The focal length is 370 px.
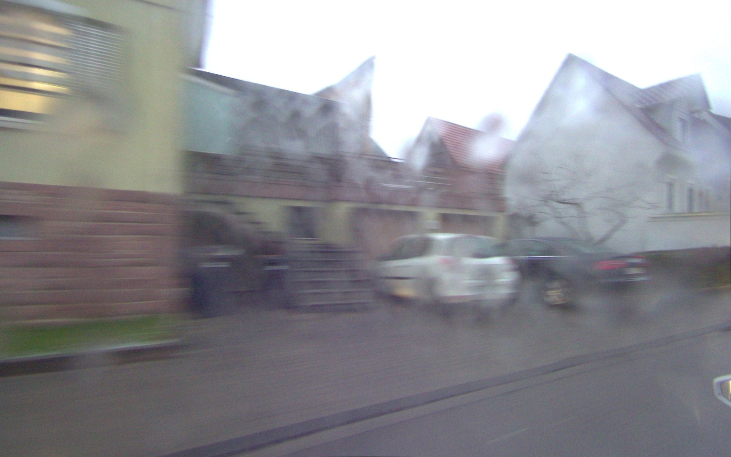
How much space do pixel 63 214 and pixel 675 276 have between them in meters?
13.1

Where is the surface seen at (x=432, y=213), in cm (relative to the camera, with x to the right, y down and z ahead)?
(187, -49, 1092)

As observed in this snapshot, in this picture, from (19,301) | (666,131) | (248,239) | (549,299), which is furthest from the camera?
(666,131)

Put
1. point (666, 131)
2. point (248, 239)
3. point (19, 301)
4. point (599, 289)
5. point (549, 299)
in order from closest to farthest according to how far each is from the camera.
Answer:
point (19, 301) → point (599, 289) → point (549, 299) → point (248, 239) → point (666, 131)

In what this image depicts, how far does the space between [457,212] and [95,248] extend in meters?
9.09

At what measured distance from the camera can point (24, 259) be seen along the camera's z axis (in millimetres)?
5052

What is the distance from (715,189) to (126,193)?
25.1 meters

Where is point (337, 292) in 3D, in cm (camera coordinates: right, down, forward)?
(-60, 115, 729)

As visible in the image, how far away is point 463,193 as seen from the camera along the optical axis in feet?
37.2

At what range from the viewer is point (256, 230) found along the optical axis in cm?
776

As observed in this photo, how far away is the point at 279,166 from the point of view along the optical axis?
9.61 m

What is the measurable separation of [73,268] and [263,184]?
4.62 m

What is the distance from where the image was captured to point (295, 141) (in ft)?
32.4

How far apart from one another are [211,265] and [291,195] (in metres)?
3.84

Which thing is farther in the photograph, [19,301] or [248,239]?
[248,239]

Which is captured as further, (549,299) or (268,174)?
(268,174)

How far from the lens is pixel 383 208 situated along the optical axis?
10.5m

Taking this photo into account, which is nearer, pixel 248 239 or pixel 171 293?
pixel 171 293

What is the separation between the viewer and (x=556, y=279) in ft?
25.2

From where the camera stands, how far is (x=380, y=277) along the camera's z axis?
853 cm

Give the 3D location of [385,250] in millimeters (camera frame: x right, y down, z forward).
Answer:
(404, 421, 8598)

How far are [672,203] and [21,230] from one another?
69.0 ft

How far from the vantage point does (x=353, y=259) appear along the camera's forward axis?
8.35m
